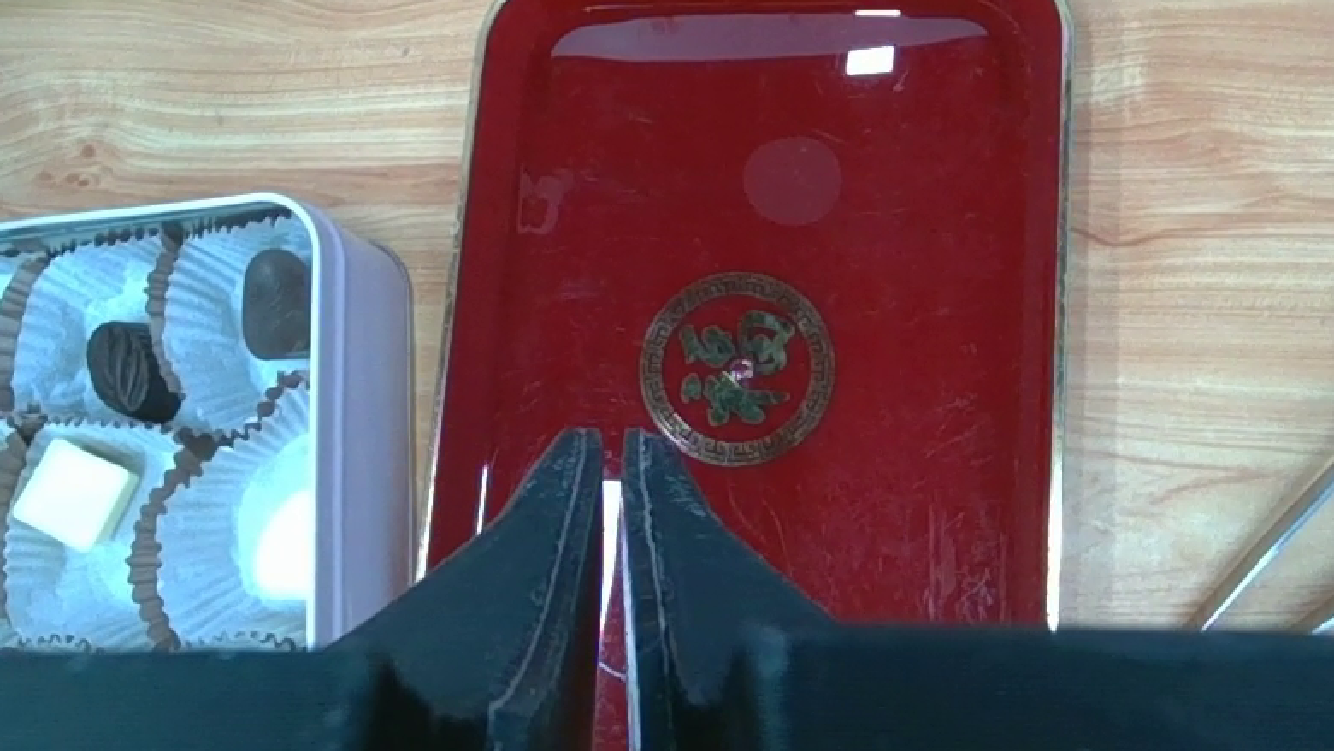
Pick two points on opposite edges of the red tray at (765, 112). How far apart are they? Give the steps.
Real size ≈ 16.9 cm
Edges: (456, 269), (1062, 285)
Apparent size = √((1062 − 456)² + (285 − 269)²) = 606 px
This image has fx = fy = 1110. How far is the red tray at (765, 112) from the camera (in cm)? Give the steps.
Distance from the camera = focal length × real size ÷ apparent size = 1110 × 16.9 ÷ 606 = 31.0 cm
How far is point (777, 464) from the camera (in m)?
0.306
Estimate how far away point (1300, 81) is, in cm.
29.2
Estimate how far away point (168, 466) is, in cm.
33.1
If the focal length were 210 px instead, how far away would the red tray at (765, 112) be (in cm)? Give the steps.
Distance from the camera = focal length × real size ÷ apparent size = 210 × 16.9 ÷ 606 = 5.9 cm
